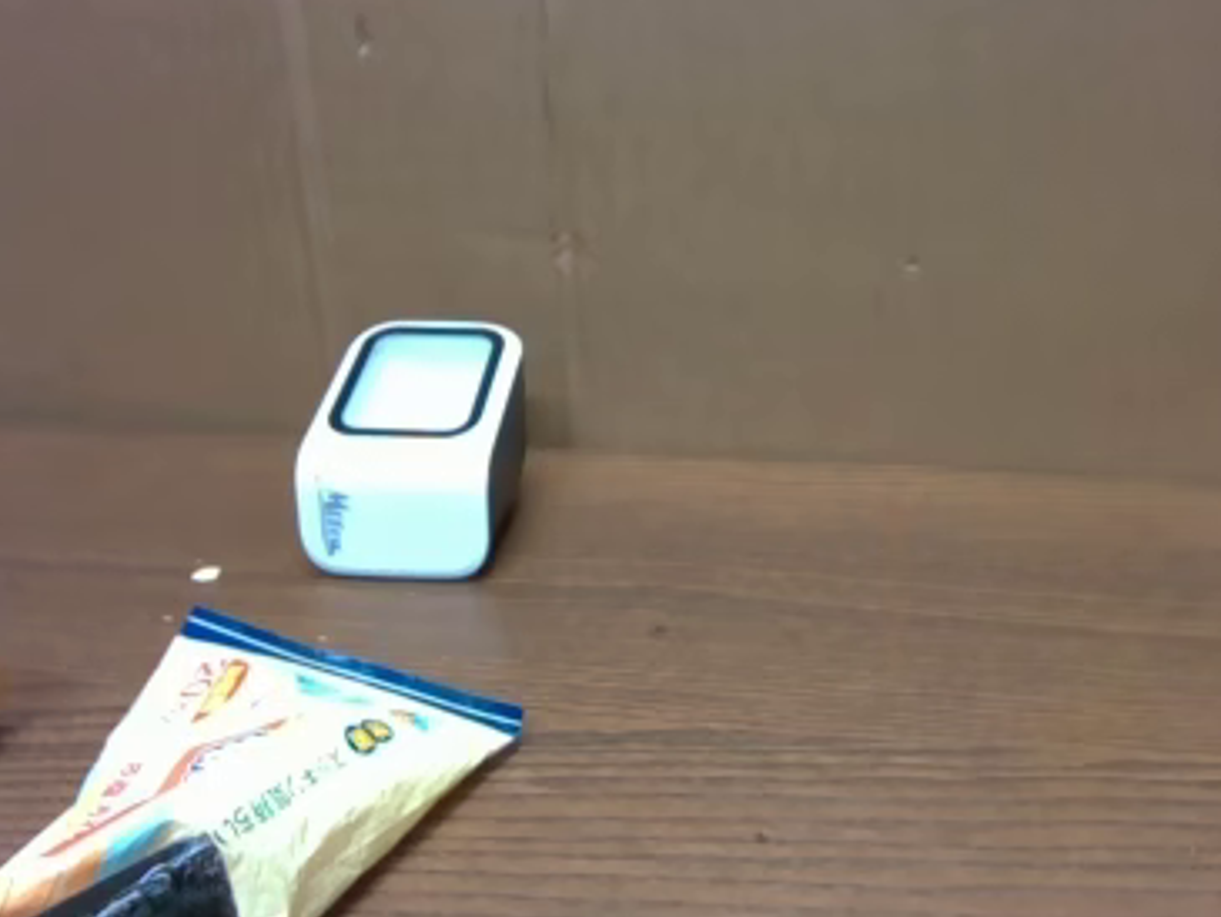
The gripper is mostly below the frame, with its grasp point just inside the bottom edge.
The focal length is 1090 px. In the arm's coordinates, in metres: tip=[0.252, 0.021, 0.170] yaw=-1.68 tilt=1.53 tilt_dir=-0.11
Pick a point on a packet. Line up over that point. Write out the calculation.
Packet: at (289, 747)
Where the gripper would land: below the picture
Offset right in the picture: about -0.138 m
Offset up in the picture: about 0.186 m
Picture right, in the arm's axes = (cos(yaw), sin(yaw)) = (cos(-1.68), sin(-1.68)) = (-0.109, -0.994)
Picture up, in the arm's axes = (-sin(yaw), cos(yaw)) = (0.994, -0.109)
Move = offset right * picture right + offset up * picture up = -0.138 * (-0.109, -0.994) + 0.186 * (0.994, -0.109) = (0.200, 0.117) m
New position = tip + move = (0.252, 0.021) + (0.200, 0.117) = (0.452, 0.138) m
Distance to move = sqrt(0.200^2 + 0.117^2) = 0.232 m
Lined up to begin with (within 0.02 m)? 0.232 >= 0.02, so no
